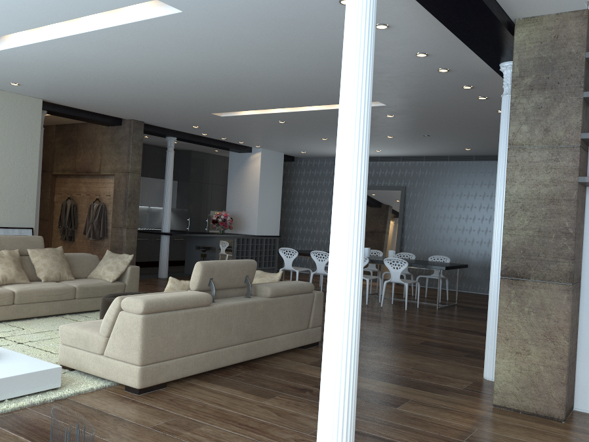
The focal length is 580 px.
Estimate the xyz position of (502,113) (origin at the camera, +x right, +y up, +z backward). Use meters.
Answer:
(1.91, 0.99, -5.35)

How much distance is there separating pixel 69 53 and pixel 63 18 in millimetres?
1216

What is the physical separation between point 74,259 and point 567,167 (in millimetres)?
6196

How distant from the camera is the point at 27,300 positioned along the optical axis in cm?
664

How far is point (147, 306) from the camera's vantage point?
4262 mm

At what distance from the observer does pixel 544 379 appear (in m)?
4.30

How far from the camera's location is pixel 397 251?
13.5 metres

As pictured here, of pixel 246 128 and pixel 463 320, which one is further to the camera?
pixel 246 128

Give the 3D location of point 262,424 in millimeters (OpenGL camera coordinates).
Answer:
(-208, -1330, -3812)

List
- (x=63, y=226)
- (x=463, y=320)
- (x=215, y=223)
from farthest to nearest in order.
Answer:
1. (x=215, y=223)
2. (x=63, y=226)
3. (x=463, y=320)

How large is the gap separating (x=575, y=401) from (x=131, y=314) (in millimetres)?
3477

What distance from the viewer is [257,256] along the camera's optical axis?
14.0 metres

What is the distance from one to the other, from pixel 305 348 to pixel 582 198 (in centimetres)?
308

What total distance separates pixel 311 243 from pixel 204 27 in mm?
10226

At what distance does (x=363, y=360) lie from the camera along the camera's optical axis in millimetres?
5755

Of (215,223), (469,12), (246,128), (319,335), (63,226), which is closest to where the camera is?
(469,12)

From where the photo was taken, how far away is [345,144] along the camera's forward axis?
2843mm

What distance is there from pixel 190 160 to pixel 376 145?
5.26 meters

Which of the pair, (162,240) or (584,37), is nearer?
(584,37)

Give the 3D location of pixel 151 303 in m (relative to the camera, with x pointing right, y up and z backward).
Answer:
(-1.06, -0.61, -4.30)

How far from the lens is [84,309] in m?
7.29

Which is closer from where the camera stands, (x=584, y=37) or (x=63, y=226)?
(x=584, y=37)

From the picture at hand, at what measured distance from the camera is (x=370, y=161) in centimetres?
1416
